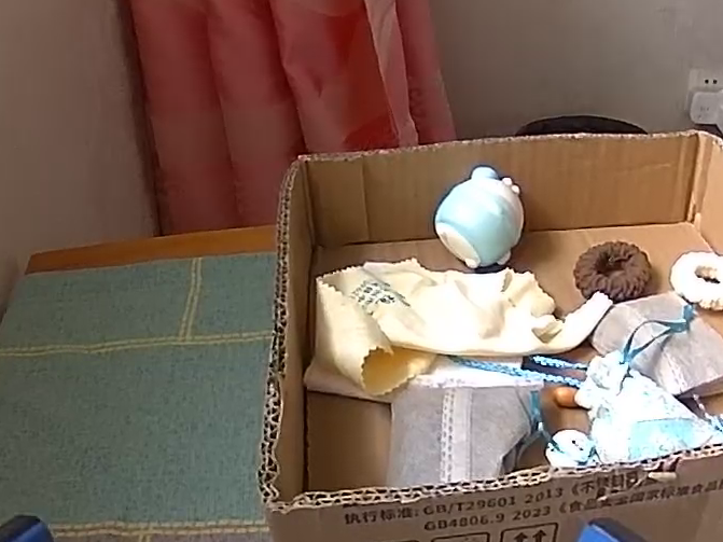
If the white scrunchie near 709,280 were shoved to the right across the picture, would it head toward the edge or the middle?

the edge

Using the usual image convention with the origin at the top-left corner, which has a smaller row index: the white scrunchie near 709,280 or the light blue tasselled sachet near 631,415?

the white scrunchie

After rotating the picture a whole turn, is the brown scrunchie near 610,268 on the left or right of the cloth-covered worktop near 131,389?

right

Which way should the white scrunchie near 709,280 slide to get closer to the centre of the photo, right or left?

left

